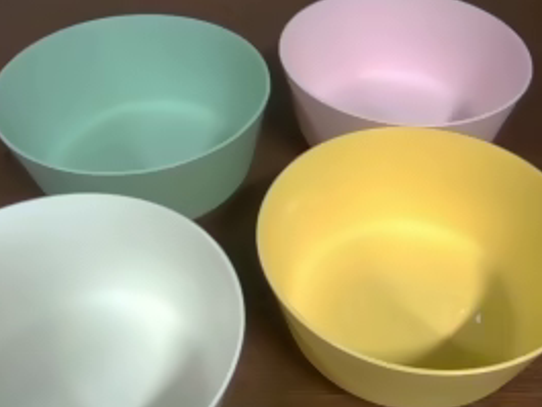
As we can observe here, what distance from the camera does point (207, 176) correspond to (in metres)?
0.277

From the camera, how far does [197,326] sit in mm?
244

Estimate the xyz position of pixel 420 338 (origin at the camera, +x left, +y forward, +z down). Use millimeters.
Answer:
(-59, 256, 53)

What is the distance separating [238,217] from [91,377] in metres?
0.101

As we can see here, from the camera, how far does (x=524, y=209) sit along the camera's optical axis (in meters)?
0.261

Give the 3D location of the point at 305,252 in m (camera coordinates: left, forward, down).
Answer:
(-0.015, 0.277, 0.021)

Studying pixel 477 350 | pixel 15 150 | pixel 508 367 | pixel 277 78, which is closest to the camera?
pixel 508 367

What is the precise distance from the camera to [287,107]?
371mm

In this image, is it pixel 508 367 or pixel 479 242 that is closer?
pixel 508 367

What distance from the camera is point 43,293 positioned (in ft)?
0.846

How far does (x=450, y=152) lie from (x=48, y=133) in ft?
0.627

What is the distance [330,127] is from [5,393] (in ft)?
0.563

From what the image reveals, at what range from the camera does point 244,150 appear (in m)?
0.290

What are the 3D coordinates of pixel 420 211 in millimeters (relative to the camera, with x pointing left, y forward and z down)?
(-67, 293, 4)

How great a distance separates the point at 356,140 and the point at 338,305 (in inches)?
2.68

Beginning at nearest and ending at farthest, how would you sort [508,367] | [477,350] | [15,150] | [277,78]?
[508,367], [477,350], [15,150], [277,78]

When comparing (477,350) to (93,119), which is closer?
(477,350)

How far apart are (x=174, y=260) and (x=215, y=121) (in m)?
0.125

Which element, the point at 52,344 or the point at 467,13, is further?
the point at 467,13

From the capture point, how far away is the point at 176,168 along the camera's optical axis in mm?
262

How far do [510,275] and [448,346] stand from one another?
0.142 feet

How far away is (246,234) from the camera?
30.3 centimetres

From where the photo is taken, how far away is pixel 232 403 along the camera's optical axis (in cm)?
23.9
